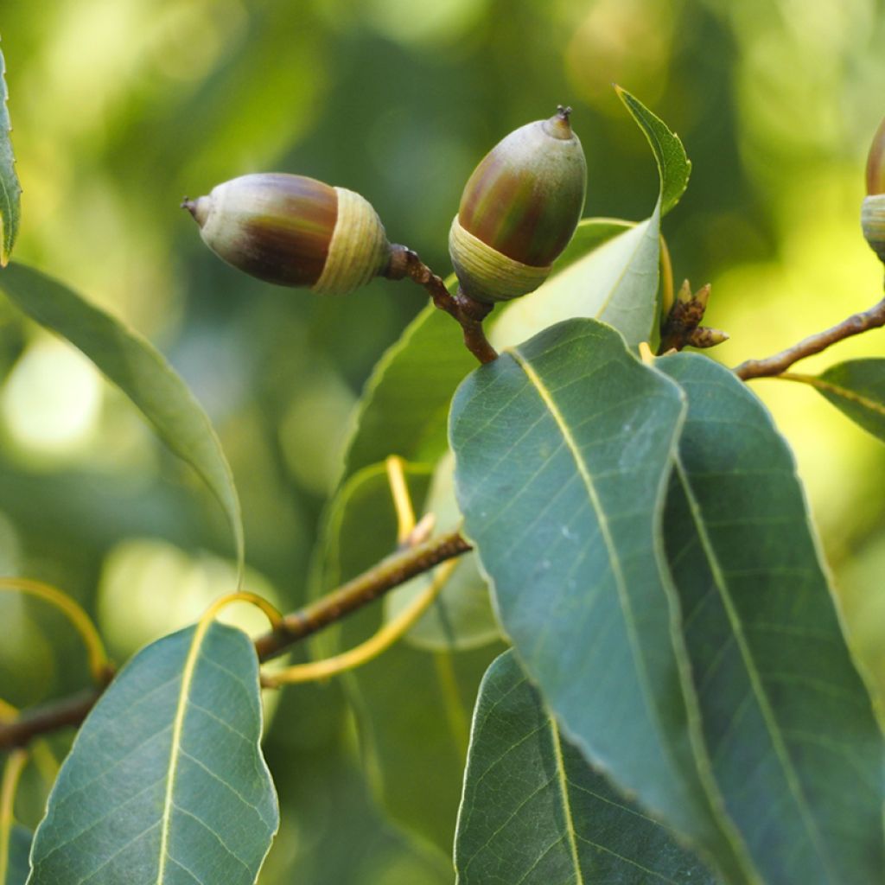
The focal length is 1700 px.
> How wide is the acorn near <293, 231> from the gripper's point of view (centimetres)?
roughly 1.1 centimetres
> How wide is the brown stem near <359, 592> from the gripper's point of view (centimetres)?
roughly 0.3 centimetres
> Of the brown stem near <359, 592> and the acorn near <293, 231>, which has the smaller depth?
the acorn
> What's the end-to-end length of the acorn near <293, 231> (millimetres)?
roughly 20 millimetres
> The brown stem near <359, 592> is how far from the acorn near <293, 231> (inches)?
roughly 2.0 inches
